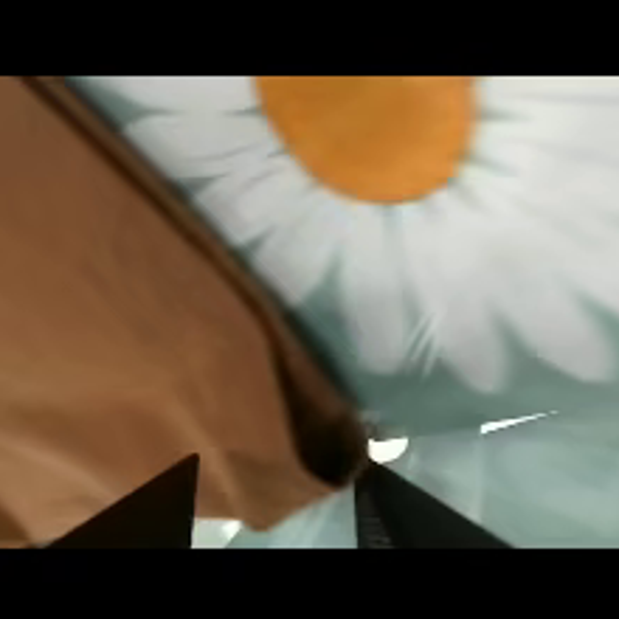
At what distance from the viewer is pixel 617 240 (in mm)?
122

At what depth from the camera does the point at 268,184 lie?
0.486 ft

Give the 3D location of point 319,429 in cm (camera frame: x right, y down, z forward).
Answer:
(0.3, 3.5, 18.8)

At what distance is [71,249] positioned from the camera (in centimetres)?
17.8

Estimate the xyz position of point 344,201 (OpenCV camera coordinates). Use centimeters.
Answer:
(0.8, -2.3, 14.2)

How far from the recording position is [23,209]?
17.5cm

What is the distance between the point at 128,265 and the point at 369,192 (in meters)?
0.074

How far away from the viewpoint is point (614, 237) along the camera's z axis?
0.398 feet

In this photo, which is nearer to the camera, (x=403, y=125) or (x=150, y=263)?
(x=403, y=125)

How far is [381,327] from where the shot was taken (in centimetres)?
16.2

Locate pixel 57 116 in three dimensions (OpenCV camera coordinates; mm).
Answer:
(-61, -46, 155)

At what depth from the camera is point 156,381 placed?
0.655 feet

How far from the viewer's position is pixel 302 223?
0.151m

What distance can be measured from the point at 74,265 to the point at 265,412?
2.73 inches

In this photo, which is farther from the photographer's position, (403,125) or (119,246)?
(119,246)

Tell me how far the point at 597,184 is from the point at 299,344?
0.282 feet

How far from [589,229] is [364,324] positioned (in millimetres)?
58

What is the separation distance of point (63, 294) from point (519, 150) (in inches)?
5.25

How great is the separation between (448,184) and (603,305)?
39mm

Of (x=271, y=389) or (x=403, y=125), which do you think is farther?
(x=271, y=389)

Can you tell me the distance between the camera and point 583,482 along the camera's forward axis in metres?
0.165
